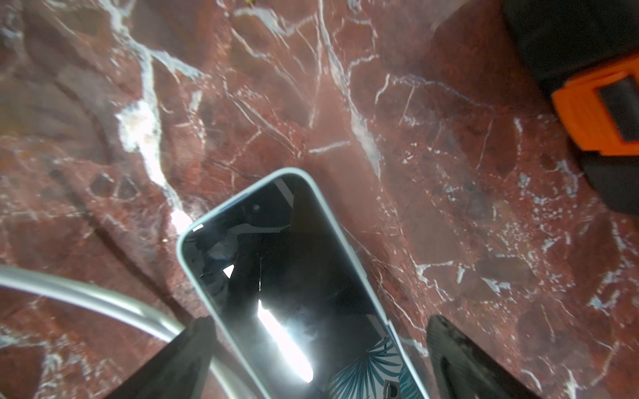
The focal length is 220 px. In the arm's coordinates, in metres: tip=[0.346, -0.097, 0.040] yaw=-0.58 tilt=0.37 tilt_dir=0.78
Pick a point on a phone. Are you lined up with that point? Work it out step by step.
Phone: at (274, 269)
Spot straight below the gripper: (315, 292)
Error right in the picture: about -0.022 m
Error up in the picture: about 0.012 m
Picture right, in the arm's axes = (cos(yaw), sin(yaw)) = (cos(-0.58), sin(-0.58)) = (0.836, -0.548)
Picture up, in the arm's axes = (-sin(yaw), cos(yaw)) = (0.548, 0.836)
Move = error right * picture right + error up * picture up = -0.022 * (0.836, -0.548) + 0.012 * (0.548, 0.836) = (-0.012, 0.022) m
Goal = tip + move = (0.346, -0.097) + (-0.012, 0.022) = (0.334, -0.075) m
Length of the move = sqrt((-0.012)^2 + 0.022^2) = 0.025 m
Lined up (within 0.02 m)? 0.025 >= 0.02, so no
